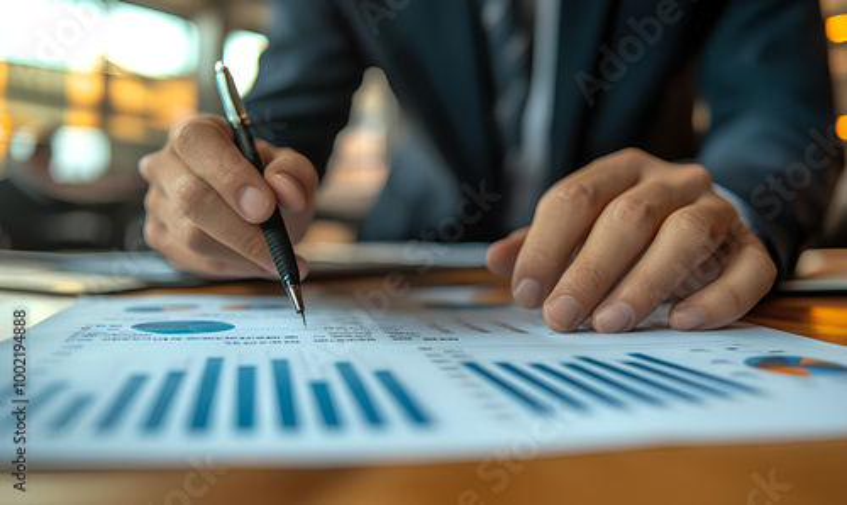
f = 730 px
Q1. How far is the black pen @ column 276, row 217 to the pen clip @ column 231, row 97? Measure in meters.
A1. 0.077 meters

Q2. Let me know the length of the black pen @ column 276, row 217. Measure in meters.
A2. 0.134 meters

